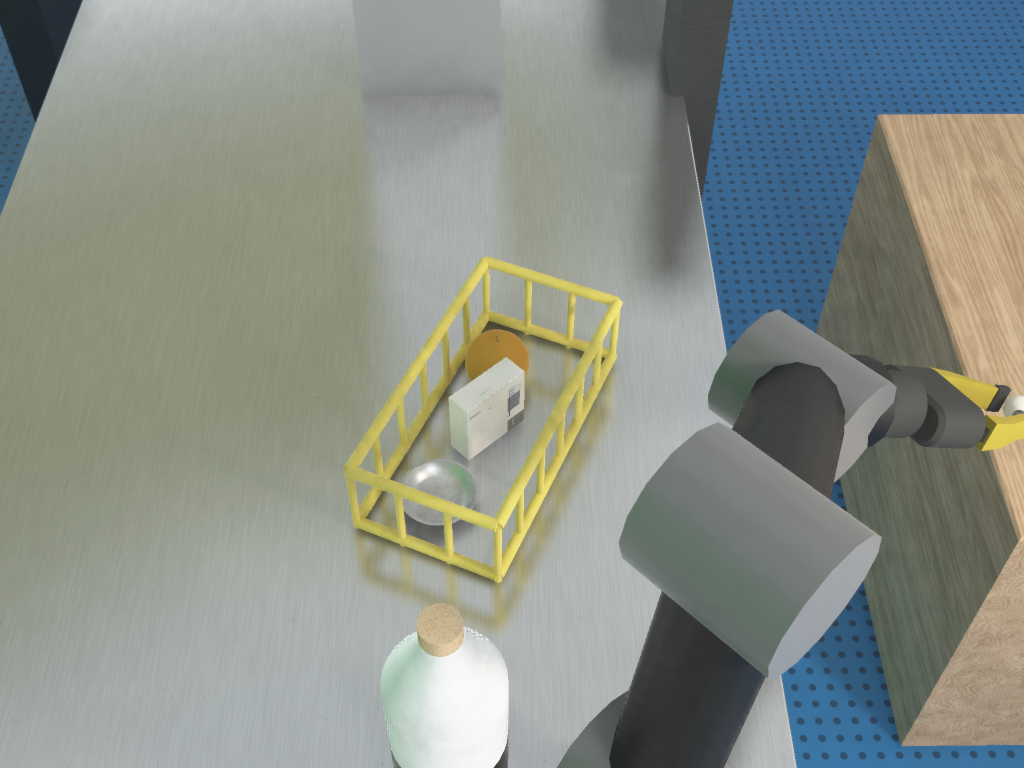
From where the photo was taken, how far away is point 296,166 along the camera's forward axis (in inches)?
61.43

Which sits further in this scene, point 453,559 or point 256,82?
point 256,82

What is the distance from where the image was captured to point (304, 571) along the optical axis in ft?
3.85

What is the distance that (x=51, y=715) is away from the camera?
1.08m

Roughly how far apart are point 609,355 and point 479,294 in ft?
0.58

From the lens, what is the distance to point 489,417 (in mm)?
1238

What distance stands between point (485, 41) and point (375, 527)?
0.72m

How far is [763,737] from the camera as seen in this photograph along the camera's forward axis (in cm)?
106.7

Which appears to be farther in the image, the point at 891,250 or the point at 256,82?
the point at 891,250

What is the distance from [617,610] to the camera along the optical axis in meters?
1.15

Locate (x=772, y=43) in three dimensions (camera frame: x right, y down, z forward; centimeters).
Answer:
(66.9, -87.4, 315.9)

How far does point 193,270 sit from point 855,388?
0.81 m

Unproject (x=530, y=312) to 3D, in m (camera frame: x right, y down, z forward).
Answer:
(0.020, -0.078, 1.348)

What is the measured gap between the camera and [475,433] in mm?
1236

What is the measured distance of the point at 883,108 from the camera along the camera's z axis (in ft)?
9.79

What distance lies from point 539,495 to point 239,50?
2.854 ft

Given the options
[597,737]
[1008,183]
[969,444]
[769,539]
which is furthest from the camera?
[1008,183]
